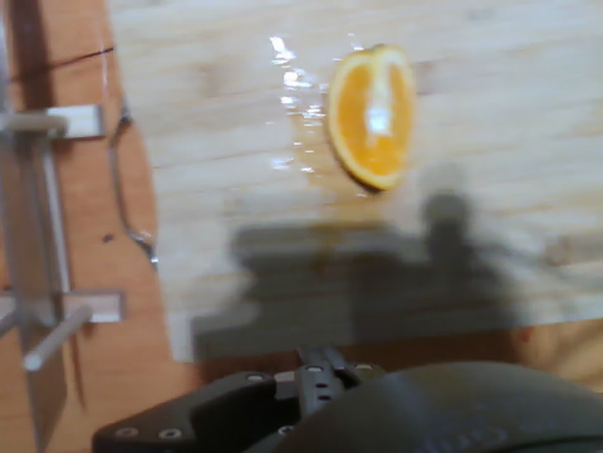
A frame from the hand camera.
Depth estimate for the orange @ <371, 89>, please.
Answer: 12.2 in.
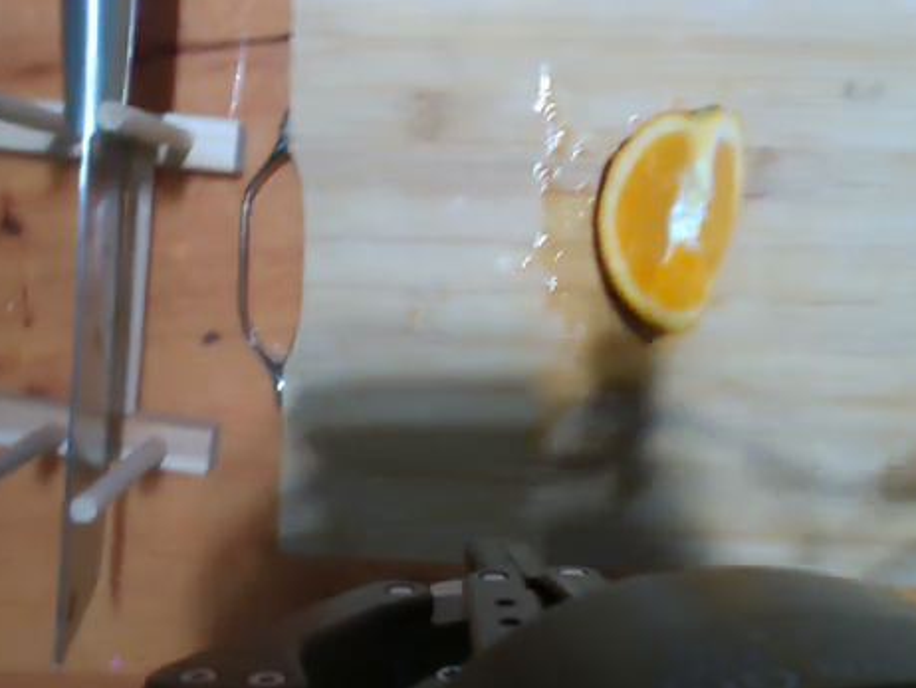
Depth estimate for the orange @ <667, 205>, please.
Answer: 12.6 in.
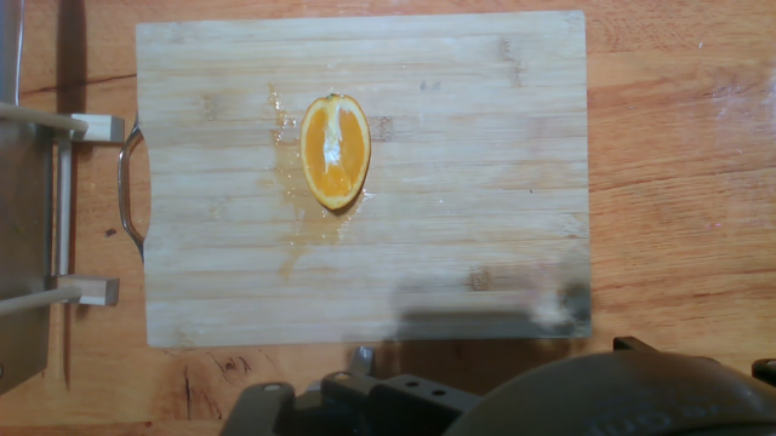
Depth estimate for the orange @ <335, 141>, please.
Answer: 14.7 in.
